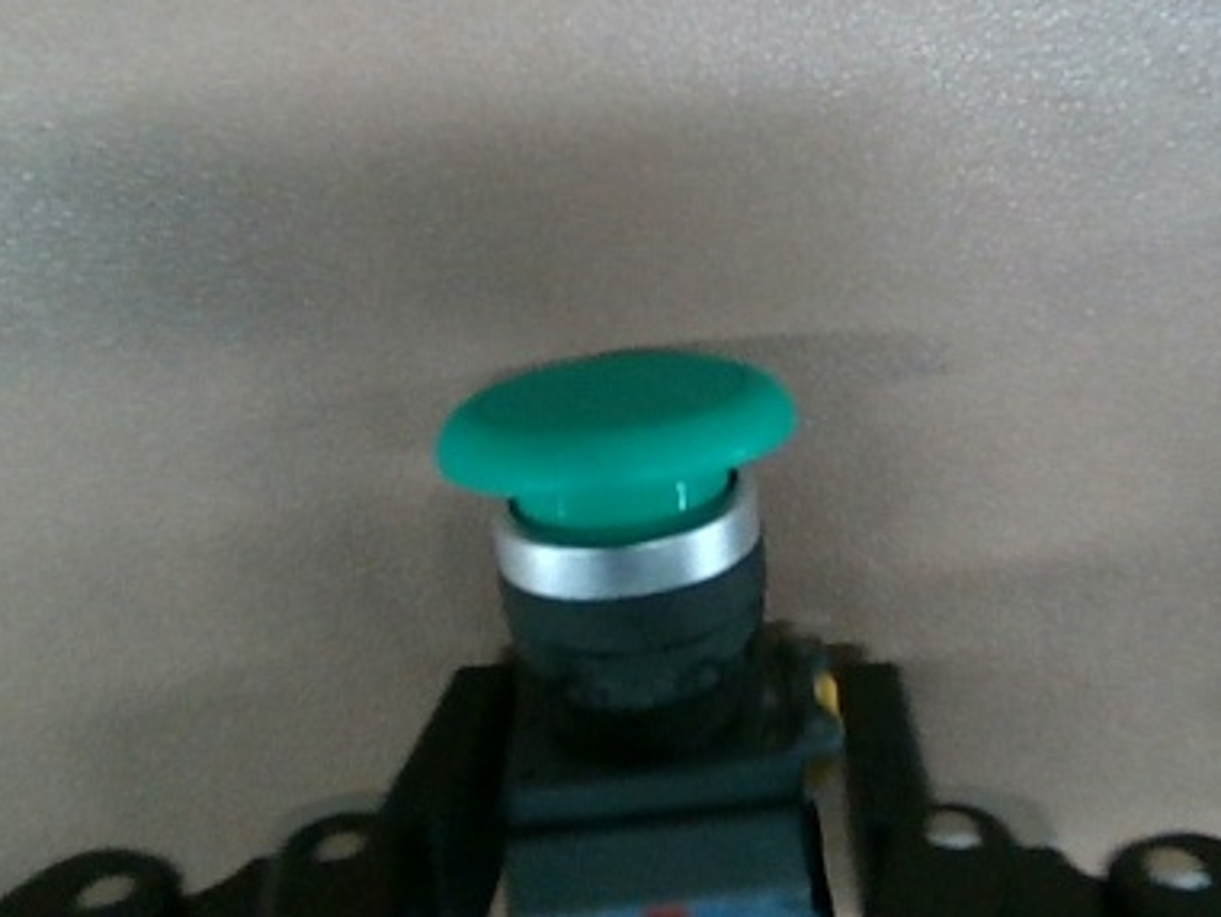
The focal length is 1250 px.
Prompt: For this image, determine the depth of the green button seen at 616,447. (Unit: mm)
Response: ~124 millimetres.

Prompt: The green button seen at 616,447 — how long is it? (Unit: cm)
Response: ~3.6 centimetres.

